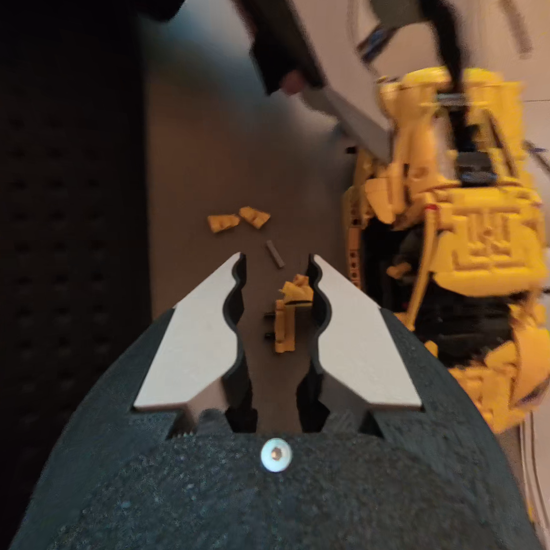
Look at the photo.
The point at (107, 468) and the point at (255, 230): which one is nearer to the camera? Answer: The point at (107, 468)
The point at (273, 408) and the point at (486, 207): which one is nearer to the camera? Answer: The point at (486, 207)
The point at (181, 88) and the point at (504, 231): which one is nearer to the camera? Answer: The point at (504, 231)
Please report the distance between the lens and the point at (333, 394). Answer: 6.8 cm
